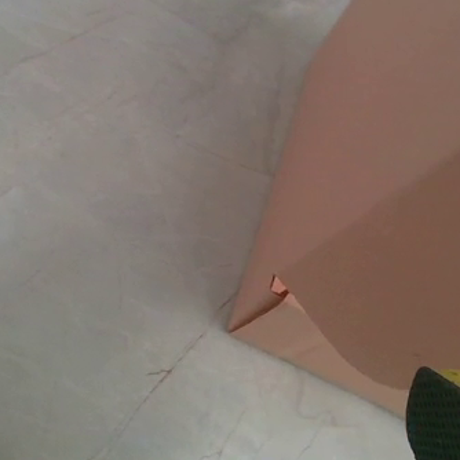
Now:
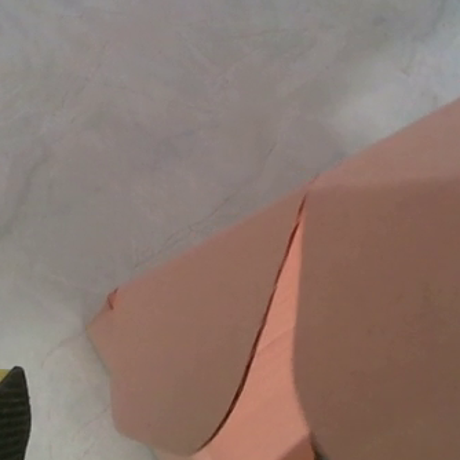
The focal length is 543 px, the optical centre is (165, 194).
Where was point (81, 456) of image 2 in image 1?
[45, 141]
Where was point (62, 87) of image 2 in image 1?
out of view
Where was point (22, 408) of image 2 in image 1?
on the gripper
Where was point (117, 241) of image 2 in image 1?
out of view
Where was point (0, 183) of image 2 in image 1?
out of view
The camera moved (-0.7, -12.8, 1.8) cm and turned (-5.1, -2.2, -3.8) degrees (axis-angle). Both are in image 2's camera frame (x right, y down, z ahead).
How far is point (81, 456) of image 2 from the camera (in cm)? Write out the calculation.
Match in image 1: (45, 141)
Lens distortion: small
Without the rotation = (45, 141) rotated by (5.1, 2.2, 3.8) degrees = (71, 85)
Disparity in y = 85 - 456 = -371 px
Pixels from centre = 85 - 194 = -109 px
Depth = (focal length · move down - pixels from centre · move ahead) / disparity = (543 · (-12.8) - (-109) · 1.8) / (-371) = (-6950.4 - (-196.2)) / (-371) = -6754.2 / (-371) = 18.2 cm
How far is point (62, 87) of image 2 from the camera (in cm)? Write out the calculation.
Match in image 1: out of view, so can't triangulate
Depth ≈ 22.6 cm
